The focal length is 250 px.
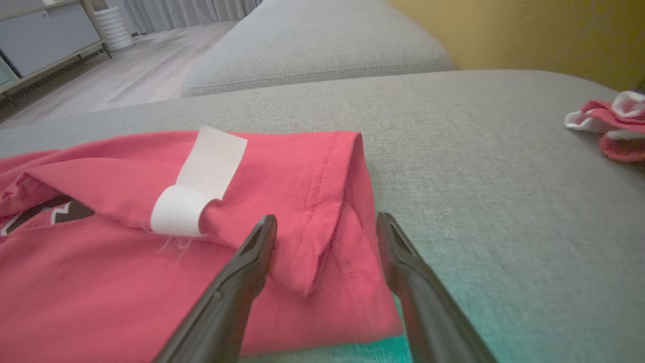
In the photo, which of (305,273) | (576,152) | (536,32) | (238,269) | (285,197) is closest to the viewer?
(238,269)

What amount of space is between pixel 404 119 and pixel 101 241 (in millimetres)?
218

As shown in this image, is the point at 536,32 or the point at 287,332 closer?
the point at 287,332

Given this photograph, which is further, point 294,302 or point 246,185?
point 246,185

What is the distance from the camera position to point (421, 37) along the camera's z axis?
49.4cm

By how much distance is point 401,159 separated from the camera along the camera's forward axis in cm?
16.9

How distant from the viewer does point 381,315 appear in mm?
95

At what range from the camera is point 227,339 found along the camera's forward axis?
64mm

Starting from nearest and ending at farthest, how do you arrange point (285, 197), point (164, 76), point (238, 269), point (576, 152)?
1. point (238, 269)
2. point (285, 197)
3. point (576, 152)
4. point (164, 76)

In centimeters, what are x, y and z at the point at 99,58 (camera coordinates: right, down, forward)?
(-219.2, -140.1, 231.7)

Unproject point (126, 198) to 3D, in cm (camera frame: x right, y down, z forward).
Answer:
(-10.3, -0.2, 12.8)

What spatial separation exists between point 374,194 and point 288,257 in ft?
0.222

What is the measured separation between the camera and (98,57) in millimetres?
2351

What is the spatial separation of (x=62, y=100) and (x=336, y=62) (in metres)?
2.132

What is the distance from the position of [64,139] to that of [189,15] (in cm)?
368.2

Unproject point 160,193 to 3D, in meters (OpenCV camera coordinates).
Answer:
(-0.085, -0.004, 0.129)

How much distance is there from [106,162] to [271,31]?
0.546 m

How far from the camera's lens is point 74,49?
6.225ft

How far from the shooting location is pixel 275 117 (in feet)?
0.747

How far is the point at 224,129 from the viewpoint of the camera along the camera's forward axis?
0.712 ft

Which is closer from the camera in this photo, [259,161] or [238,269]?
[238,269]

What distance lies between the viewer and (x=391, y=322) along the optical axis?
94mm

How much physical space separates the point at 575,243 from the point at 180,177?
200mm
